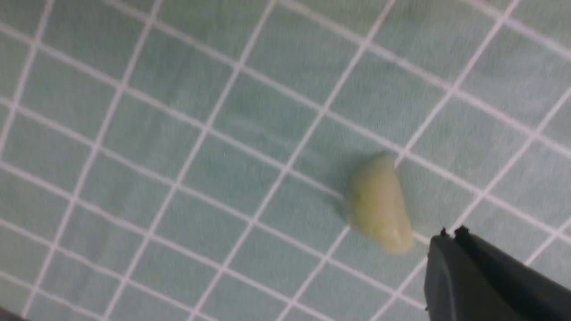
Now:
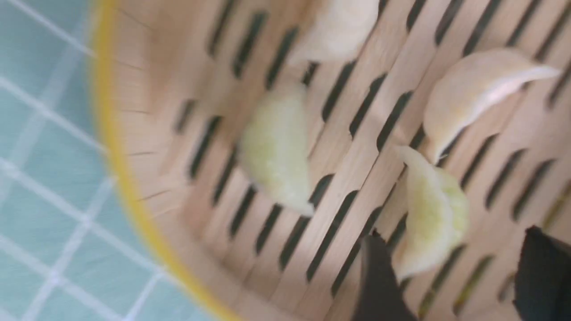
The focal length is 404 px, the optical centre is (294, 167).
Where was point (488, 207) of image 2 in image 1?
out of view
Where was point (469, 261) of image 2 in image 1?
out of view
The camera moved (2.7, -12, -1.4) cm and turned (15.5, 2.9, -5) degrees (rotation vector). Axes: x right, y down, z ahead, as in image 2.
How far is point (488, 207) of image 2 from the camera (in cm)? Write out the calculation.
Same point in image 1: out of view, so can't triangulate
Estimated depth ≈ 17.8 cm
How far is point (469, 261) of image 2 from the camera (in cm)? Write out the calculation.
Same point in image 1: out of view, so can't triangulate
Estimated depth ≈ 18.5 cm
